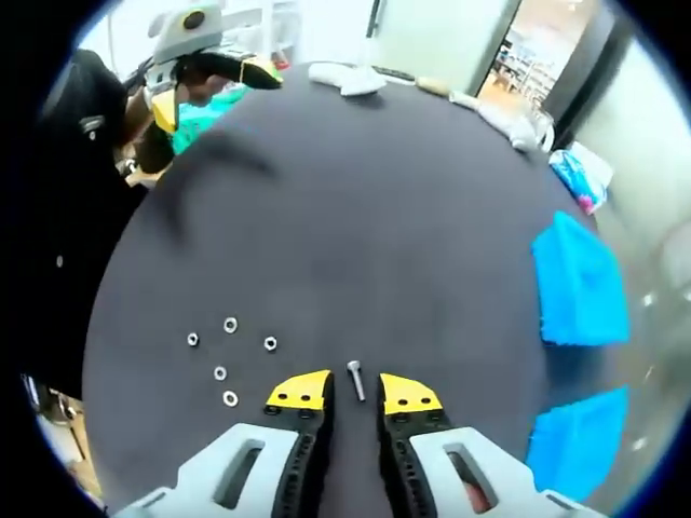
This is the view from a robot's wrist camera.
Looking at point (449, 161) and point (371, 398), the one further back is point (449, 161).
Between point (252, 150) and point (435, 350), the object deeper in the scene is point (252, 150).
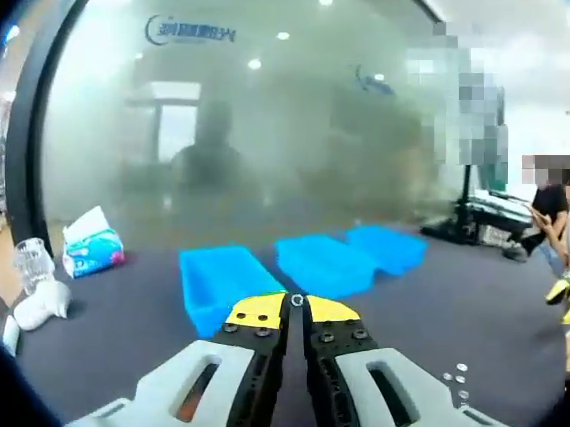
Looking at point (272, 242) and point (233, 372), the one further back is point (272, 242).
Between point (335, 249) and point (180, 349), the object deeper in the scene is point (335, 249).
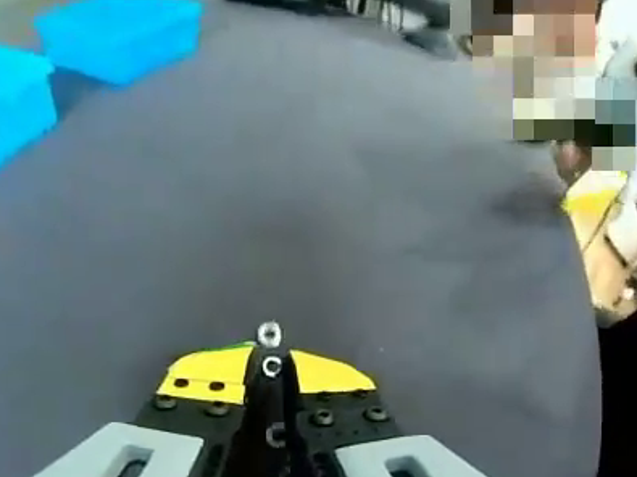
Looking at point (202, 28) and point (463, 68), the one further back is point (463, 68).
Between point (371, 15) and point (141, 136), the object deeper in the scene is point (371, 15).
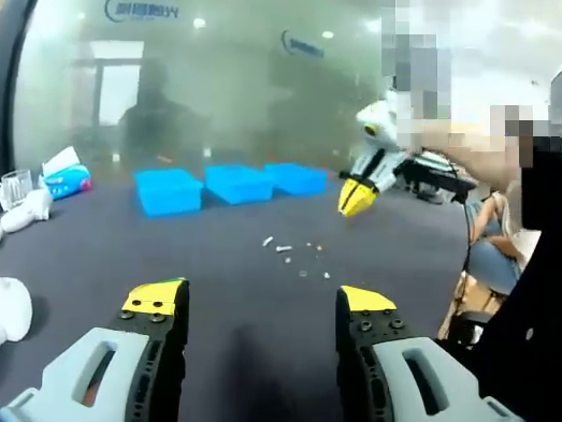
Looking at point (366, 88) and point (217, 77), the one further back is point (366, 88).
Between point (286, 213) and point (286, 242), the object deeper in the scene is point (286, 213).
